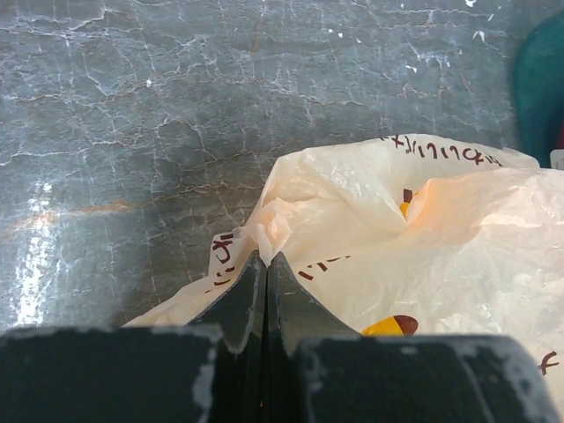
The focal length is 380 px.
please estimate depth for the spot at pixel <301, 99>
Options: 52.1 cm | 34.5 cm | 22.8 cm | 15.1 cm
22.8 cm
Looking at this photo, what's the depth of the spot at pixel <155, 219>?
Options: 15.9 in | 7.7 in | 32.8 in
7.7 in
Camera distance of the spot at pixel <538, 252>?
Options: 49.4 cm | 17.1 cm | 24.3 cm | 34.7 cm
17.1 cm
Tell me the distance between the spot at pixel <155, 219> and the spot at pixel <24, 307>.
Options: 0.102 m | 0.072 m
0.072 m
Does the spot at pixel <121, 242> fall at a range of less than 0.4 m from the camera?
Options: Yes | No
Yes
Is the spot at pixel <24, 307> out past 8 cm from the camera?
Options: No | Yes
Yes
